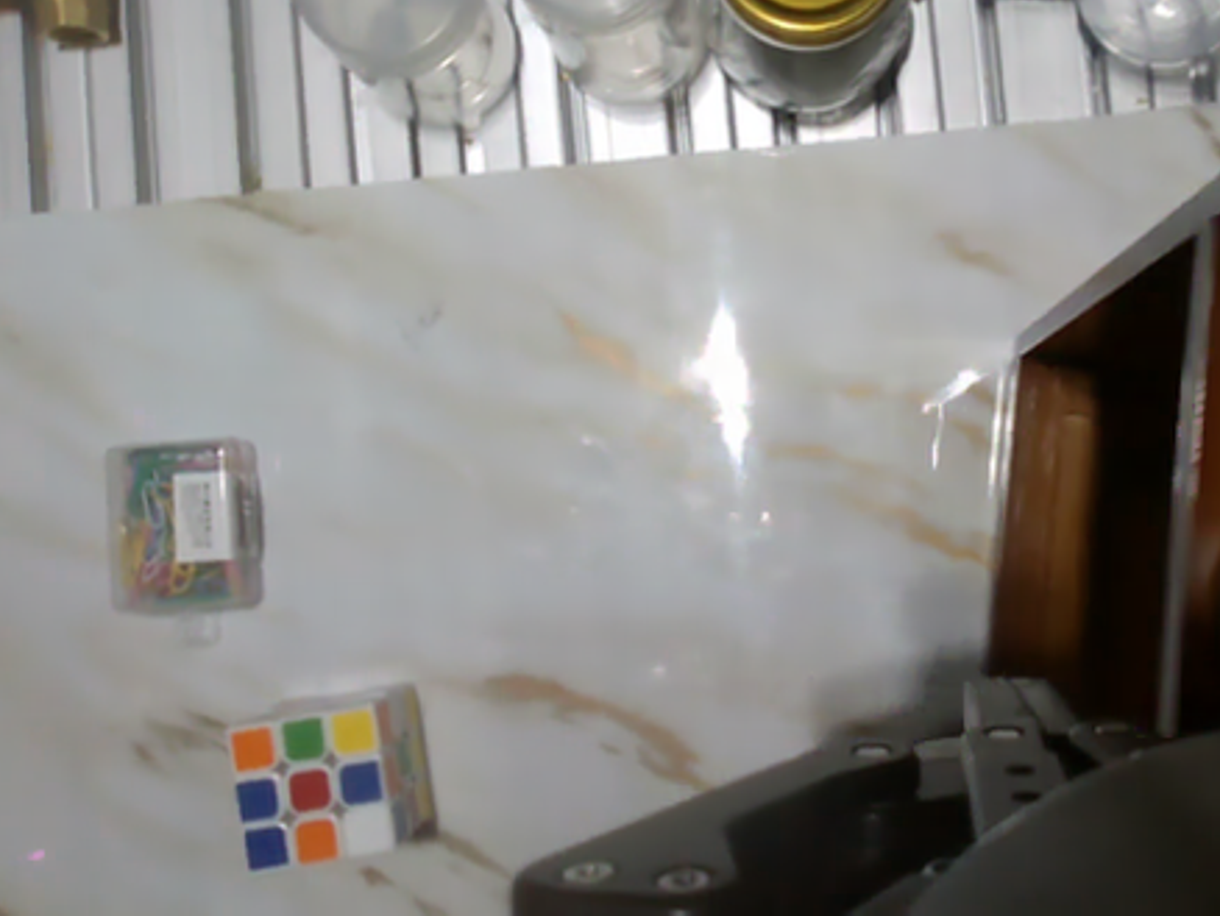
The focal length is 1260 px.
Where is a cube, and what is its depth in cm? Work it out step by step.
Position in the image: (330, 758)
Endpoints: (237, 792), (427, 763)
Apparent size = sqrt((427 - 237)**2 + (792 - 763)**2) = 192 px
Physical size ~ 7.1 cm
Depth = focal length * physical size / apparent size = 1260 * 7.1 / 192 = 46.6 cm
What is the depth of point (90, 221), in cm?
53.6
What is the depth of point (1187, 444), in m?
0.264
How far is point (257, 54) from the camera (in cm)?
54.3
